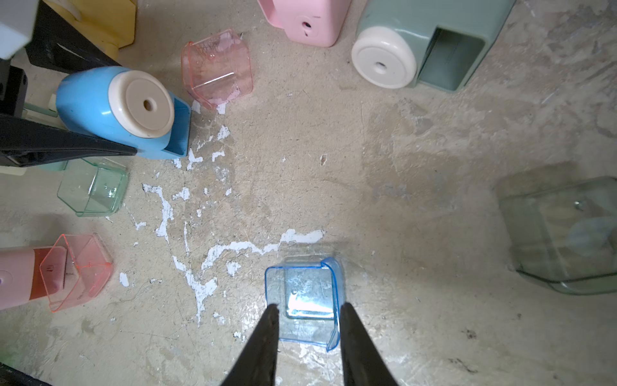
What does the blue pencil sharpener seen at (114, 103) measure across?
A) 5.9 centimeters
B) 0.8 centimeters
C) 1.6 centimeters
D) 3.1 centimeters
A
